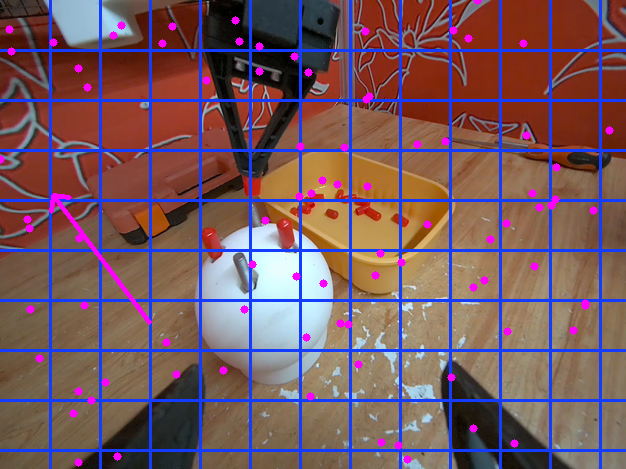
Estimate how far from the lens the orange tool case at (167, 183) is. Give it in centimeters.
42.6 centimeters.
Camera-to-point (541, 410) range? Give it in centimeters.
20.6 centimeters.
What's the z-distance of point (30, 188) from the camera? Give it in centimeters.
43.7 centimeters.
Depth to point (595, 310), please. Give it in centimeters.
25.7 centimeters.
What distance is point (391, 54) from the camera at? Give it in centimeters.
72.0 centimeters.
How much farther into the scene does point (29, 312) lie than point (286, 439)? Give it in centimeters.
12.4 centimeters.
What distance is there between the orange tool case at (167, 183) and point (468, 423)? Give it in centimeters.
46.4 centimeters.
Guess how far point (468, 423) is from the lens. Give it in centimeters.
7.8 centimeters.
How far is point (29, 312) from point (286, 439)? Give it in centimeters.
35.6 centimeters.
